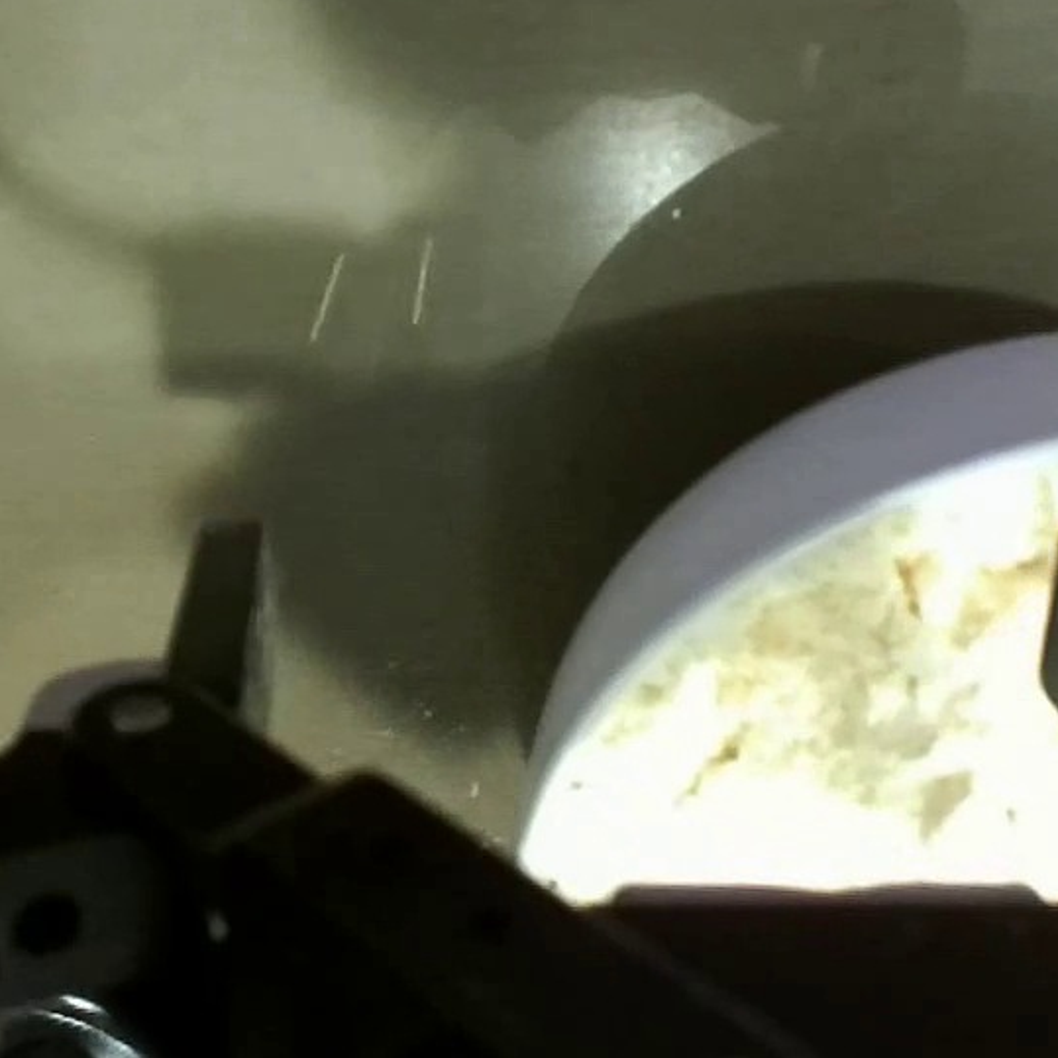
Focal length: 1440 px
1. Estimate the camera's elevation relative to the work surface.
22 centimetres
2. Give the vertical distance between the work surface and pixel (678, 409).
0 centimetres
